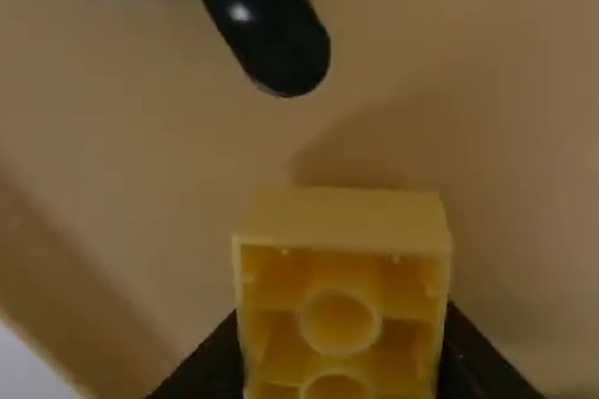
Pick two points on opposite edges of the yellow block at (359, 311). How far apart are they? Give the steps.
True size ≈ 3.3 cm
Opposite edges: (235, 311), (446, 311)
Size in pixels = 446 − 235 = 211 px
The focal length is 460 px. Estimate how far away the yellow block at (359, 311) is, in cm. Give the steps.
Depth = focal length × true size / size in pixels = 460 × 3.3 / 211 = 7.2 cm
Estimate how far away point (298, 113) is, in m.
0.088
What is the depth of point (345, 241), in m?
0.070
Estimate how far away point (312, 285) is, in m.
0.072
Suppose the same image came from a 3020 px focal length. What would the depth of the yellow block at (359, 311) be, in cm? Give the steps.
Depth = focal length × true size / size in pixels = 3020 × 3.3 / 211 = 47.2 cm
